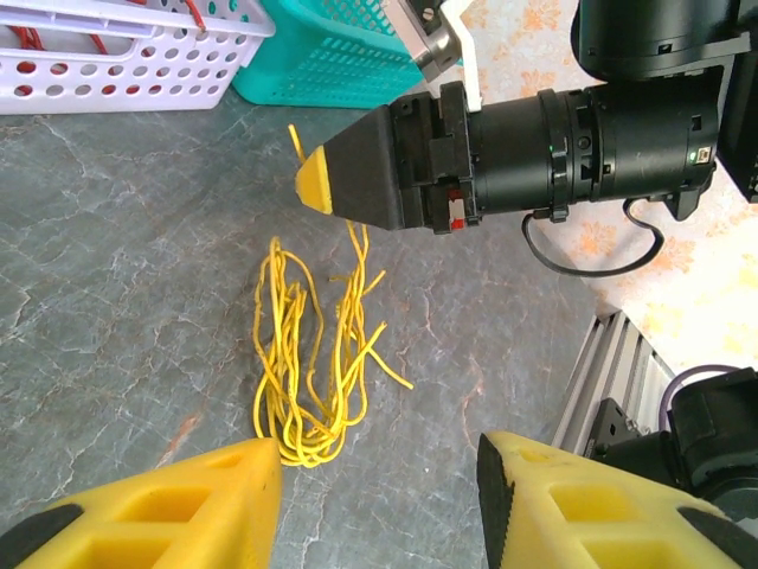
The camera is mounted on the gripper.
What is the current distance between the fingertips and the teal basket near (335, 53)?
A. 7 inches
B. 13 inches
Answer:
B
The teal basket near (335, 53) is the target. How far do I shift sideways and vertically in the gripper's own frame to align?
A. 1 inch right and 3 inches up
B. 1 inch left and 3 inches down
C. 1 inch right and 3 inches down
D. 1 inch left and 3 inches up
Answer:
D
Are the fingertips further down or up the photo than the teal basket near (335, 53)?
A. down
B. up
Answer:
A
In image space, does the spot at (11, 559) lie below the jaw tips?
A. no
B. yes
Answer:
B
